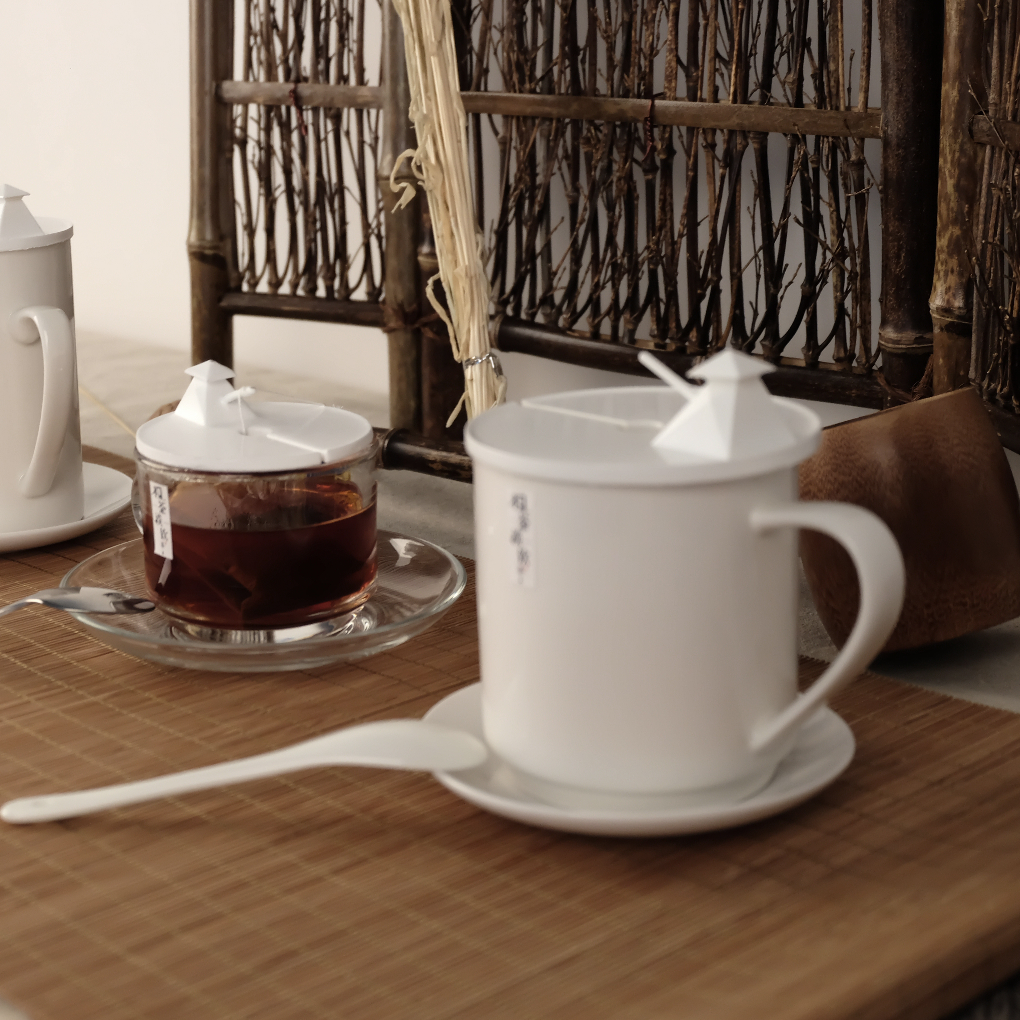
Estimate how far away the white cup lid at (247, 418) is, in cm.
68.3
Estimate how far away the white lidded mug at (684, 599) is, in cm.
54.4
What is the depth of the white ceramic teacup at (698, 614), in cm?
54.4
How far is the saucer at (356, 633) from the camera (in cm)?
70.2
